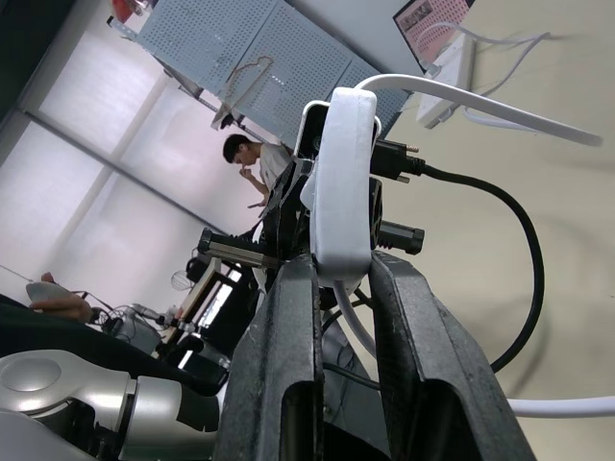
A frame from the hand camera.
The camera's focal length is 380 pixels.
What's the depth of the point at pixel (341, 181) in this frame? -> It's about 9.9 centimeters away.
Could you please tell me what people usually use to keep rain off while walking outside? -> An umbrella or a raincoat.
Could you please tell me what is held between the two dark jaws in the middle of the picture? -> It is a smooth white plastic object with rounded edges and a white cable attached.
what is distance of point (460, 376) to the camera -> Its depth is about 6.1 centimeters.
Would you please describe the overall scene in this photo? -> This is a tilted view of an indoor workspace, with a gripper in the foreground and cables over a pale surface on the right. In the background there are perforated panels, bright window coverings, a person and some cluttered equipment. Part of a silver and white robot arm appears at the lower left.
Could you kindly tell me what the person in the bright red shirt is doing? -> The person's shirt is actually light-coloured, not bright red, and they have a hand raised near their face.
